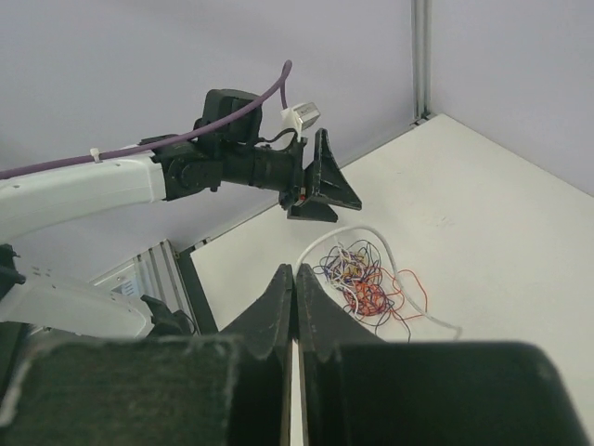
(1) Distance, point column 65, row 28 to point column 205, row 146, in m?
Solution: 0.320 m
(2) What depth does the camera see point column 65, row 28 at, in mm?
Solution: 531 mm
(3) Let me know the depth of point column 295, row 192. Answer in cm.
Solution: 50.3 cm
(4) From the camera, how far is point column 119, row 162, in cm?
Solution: 38.8 cm
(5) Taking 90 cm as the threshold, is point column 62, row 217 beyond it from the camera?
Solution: nope
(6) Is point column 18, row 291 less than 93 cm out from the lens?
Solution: yep
